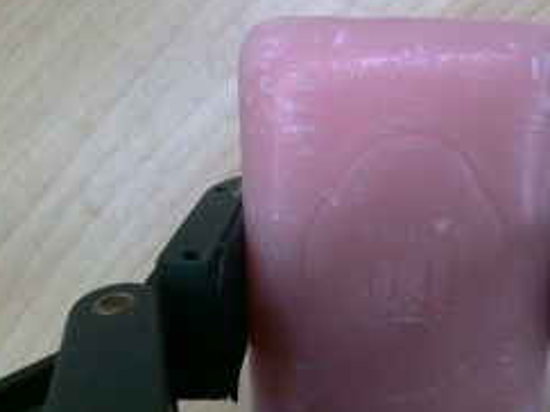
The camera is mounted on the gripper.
Locate a pink soap bar and estimate the distance from the camera (cm). 404,241, 7 centimeters
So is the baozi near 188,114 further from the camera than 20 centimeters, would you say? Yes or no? No baozi in this image
